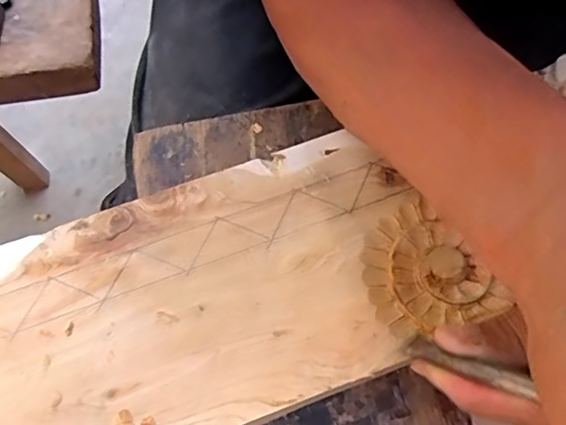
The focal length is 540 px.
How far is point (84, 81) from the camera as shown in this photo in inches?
17.13

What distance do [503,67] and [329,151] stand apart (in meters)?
0.097

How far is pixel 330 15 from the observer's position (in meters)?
0.267

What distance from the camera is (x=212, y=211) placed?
0.265 meters

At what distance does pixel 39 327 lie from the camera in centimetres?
23.5

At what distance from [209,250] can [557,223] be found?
0.485ft

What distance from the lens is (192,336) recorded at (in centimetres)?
23.7

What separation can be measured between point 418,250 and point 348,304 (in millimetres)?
46

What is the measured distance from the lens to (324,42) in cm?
26.5

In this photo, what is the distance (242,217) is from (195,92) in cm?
14.1

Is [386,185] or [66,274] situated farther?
[386,185]

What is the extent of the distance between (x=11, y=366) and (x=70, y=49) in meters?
0.288

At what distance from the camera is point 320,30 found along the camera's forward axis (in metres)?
0.268

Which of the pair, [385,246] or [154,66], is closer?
[385,246]

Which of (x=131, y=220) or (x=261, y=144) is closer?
(x=131, y=220)

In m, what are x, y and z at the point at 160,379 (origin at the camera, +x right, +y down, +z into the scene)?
(-0.053, 0.072, 0.229)

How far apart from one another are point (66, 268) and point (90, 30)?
26.7 centimetres

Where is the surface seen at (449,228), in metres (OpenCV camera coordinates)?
(0.080, 0.008, 0.267)

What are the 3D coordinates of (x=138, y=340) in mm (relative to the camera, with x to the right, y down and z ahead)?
(-65, 57, 235)

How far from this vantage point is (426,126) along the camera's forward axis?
0.218 m

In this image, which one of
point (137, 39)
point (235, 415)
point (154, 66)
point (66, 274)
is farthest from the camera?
point (137, 39)

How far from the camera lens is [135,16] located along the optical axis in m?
1.132

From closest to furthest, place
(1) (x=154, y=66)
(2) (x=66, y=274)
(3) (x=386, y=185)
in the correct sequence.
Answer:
1. (2) (x=66, y=274)
2. (3) (x=386, y=185)
3. (1) (x=154, y=66)
